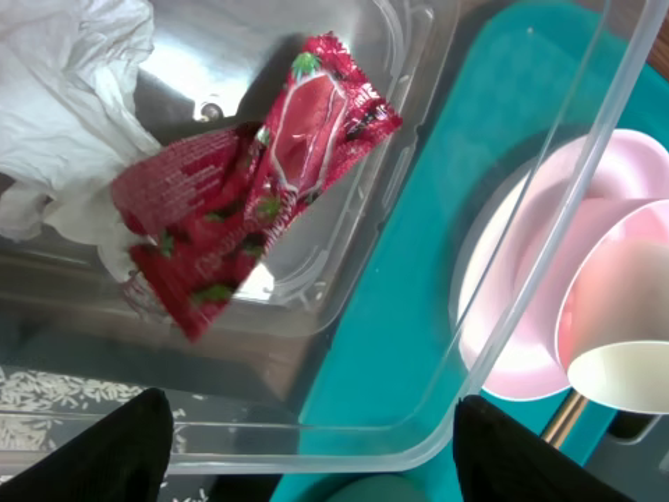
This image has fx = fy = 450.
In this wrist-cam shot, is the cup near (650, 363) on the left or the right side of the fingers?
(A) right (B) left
(A)
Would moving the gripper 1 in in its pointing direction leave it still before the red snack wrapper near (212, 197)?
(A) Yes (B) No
(A)
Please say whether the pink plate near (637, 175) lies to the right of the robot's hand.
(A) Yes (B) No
(A)
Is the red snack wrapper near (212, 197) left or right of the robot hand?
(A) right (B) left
(B)
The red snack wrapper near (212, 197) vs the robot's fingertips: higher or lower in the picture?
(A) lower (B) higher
(B)
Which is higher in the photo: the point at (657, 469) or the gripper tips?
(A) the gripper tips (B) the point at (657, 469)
(A)
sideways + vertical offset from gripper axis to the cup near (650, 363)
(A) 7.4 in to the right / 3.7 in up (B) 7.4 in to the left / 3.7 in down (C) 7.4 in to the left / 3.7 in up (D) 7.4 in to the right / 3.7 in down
(D)
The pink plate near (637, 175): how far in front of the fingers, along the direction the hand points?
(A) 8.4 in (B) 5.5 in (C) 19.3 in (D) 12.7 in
(A)
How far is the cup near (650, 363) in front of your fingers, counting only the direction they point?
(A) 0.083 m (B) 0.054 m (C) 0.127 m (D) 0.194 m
(C)
